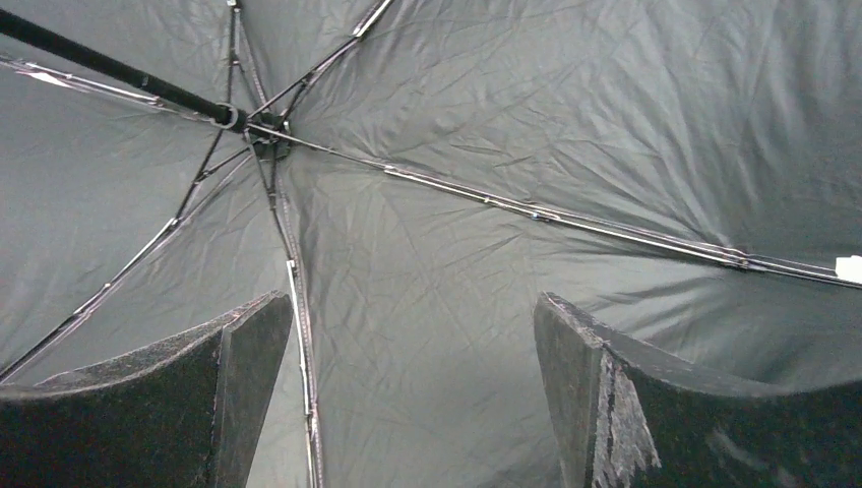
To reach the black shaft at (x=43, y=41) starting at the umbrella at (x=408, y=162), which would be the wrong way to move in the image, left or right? right
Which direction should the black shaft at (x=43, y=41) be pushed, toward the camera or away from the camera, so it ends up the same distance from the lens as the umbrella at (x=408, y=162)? away from the camera
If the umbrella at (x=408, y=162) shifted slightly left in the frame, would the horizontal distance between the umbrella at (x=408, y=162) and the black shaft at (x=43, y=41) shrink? yes
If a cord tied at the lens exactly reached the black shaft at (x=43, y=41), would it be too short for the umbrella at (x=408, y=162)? yes
